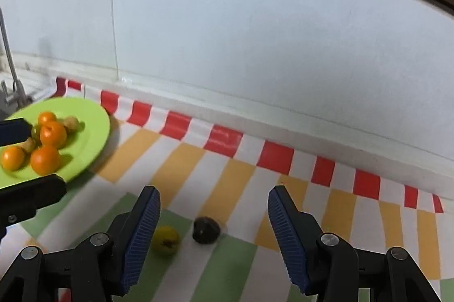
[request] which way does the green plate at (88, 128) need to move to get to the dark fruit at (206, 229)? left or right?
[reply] right
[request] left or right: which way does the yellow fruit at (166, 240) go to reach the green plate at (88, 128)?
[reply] left
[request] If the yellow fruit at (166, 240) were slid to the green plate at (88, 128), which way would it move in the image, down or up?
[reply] up
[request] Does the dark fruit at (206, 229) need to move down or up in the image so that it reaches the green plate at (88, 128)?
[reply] up
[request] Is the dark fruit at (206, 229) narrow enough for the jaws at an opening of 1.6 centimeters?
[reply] no
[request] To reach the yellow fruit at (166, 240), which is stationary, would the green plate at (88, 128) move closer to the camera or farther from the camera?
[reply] closer
